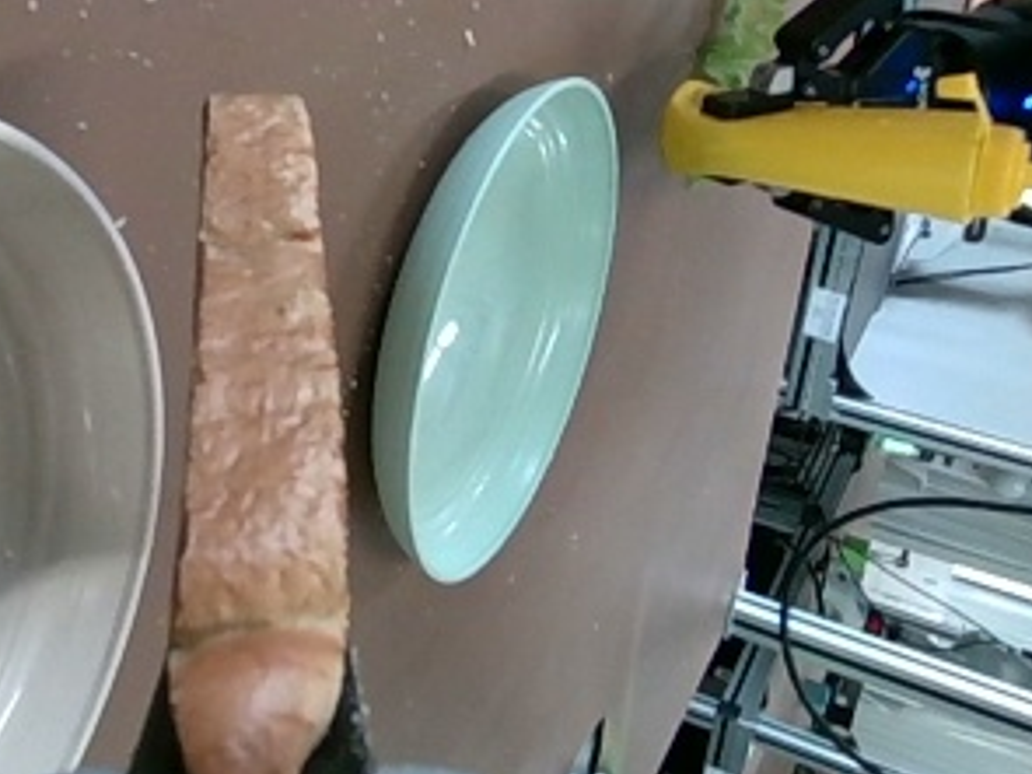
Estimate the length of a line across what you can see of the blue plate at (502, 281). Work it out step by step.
Physical size ≈ 19.1 cm
Edge pixels: (425, 568), (557, 82)
Size in the image = sqrt((557 - 425)^2 + (568 - 82)^2) = 504 px
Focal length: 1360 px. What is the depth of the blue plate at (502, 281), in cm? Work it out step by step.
Depth = focal length * physical size / size in the image = 1360 * 19.1 / 504 = 51.5 cm
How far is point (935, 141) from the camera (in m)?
0.59
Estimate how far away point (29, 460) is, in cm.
29.2
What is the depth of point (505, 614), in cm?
70.9
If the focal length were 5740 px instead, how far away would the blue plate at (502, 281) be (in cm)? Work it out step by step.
Depth = focal length * physical size / size in the image = 5740 * 19.1 / 504 = 217.5 cm
